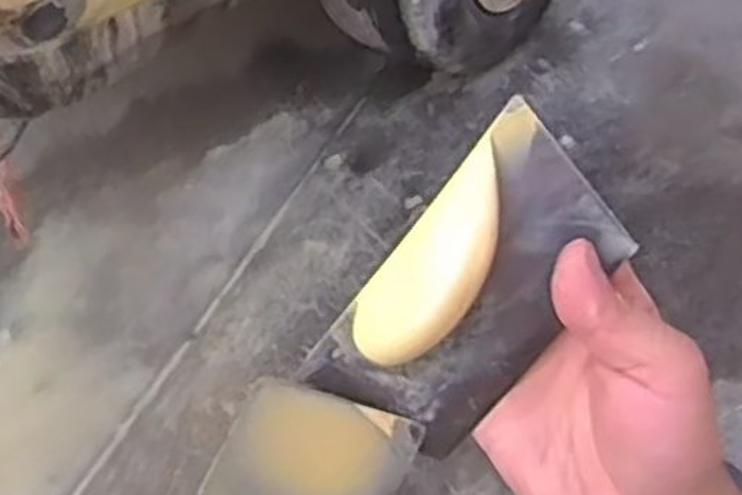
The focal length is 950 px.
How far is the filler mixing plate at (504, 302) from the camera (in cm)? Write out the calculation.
Edge pixels: (525, 100), (301, 382)
True size: about 12.0 cm
Size in the image = sqrt((525 - 301)^2 + (382 - 100)^2) = 360 px
Distance from the camera = focal length * true size / size in the image = 950 * 12.0 / 360 = 31.7 cm
